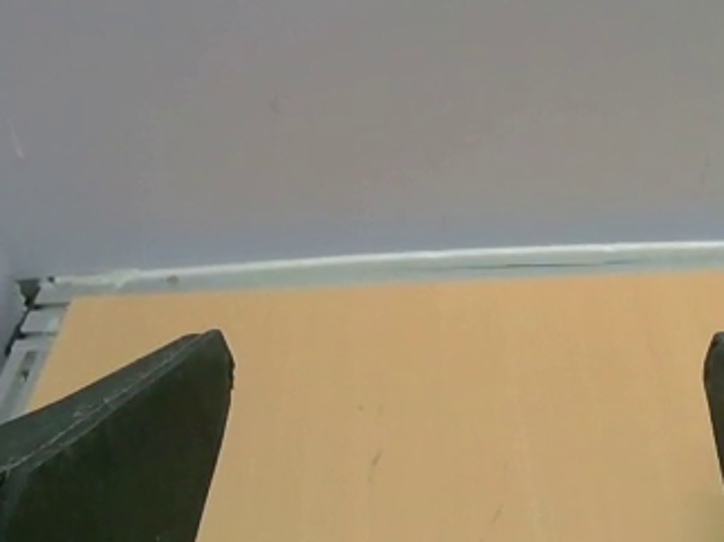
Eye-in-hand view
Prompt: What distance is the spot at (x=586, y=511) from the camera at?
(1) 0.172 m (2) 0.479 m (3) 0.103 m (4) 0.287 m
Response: (2)

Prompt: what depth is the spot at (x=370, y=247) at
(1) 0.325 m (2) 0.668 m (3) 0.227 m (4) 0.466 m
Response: (2)

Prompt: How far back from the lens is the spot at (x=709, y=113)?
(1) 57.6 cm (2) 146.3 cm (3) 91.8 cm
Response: (1)

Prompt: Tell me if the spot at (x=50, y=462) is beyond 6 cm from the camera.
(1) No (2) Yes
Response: (2)

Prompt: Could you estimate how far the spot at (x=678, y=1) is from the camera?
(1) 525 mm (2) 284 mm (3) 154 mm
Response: (1)

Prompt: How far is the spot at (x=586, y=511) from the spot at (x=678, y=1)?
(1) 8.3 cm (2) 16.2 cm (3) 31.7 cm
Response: (3)

